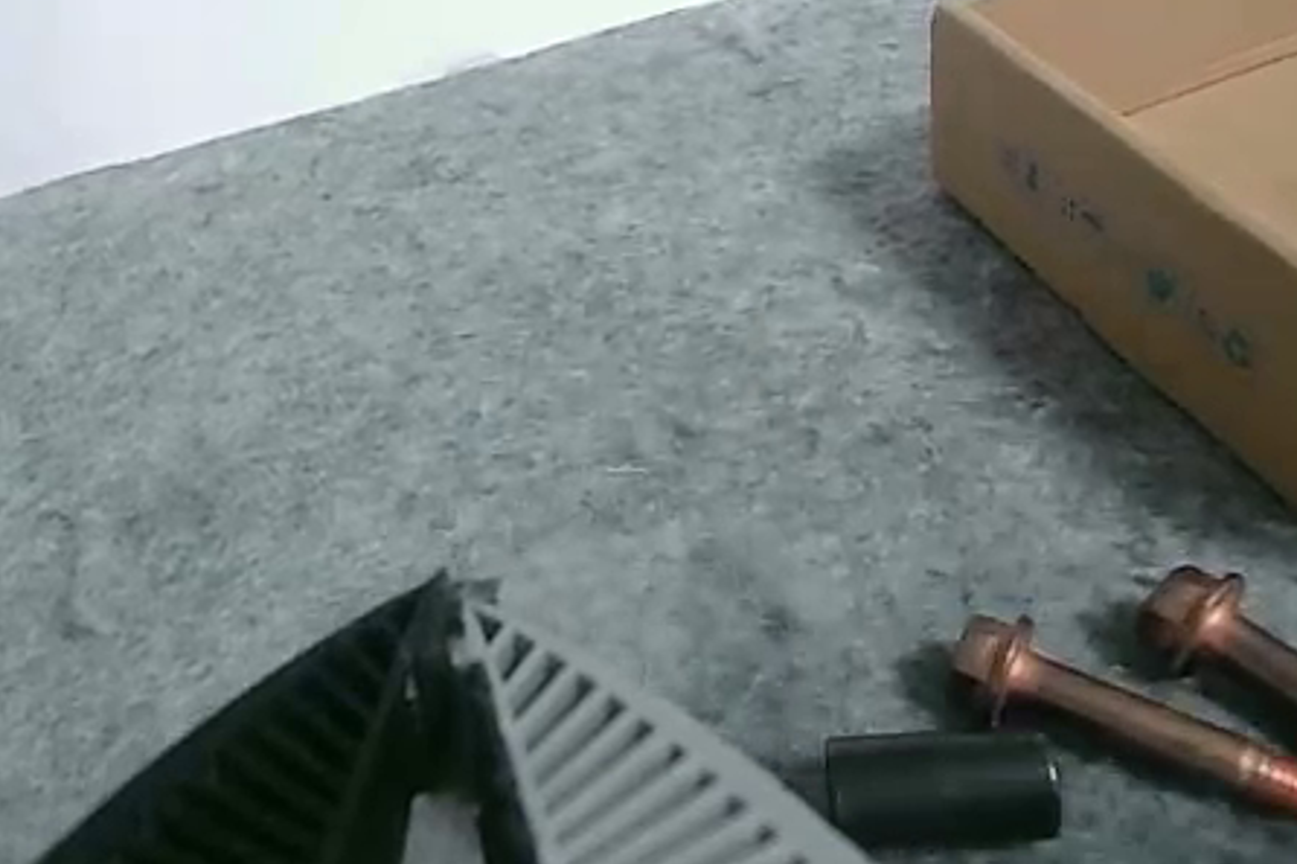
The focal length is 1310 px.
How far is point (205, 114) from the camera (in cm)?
45.1
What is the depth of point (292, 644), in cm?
26.8
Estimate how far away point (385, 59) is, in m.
0.449
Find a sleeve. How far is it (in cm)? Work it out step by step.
Pixel: (940, 789)
Endpoints: (824, 789), (1059, 789)
Size in pixels = 1059 - 824 = 235 px
Actual size ≈ 3.4 cm
Depth = focal length * actual size / size in pixels = 1310 * 3.4 / 235 = 19.0 cm
